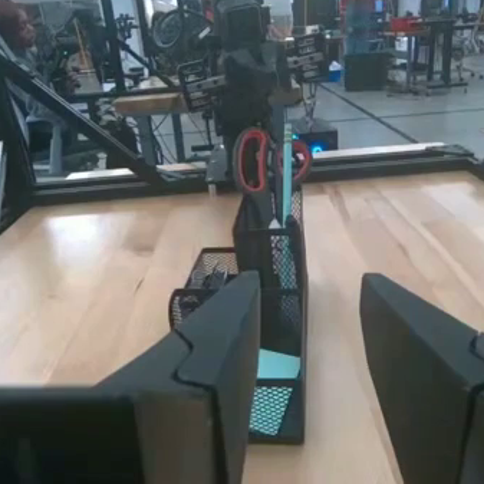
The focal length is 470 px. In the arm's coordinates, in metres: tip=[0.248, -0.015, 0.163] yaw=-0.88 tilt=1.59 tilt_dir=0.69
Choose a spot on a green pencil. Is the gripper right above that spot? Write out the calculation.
Green pencil: pixel (289, 183)
Spot straight below the gripper: below the picture
Gap right in the picture ≈ 0.003 m
Gap up in the picture ≈ 0.295 m
Picture right, in the arm's axes = (cos(yaw), sin(yaw)) = (cos(-0.88), sin(-0.88)) = (0.637, -0.771)
Picture up, in the arm's axes = (-sin(yaw), cos(yaw)) = (0.771, 0.637)
Move = gap right × picture right + gap up × picture up = 0.003 × (0.637, -0.771) + 0.295 × (0.771, 0.637) = (0.229, 0.186) m
Target = tip + move = (0.248, -0.015) + (0.229, 0.186) = (0.477, 0.171) m
Length of the move = √(0.229² + 0.186²) = 0.295 m
Lined up (within 0.02 m)? 0.295 ≥ 0.02, so no
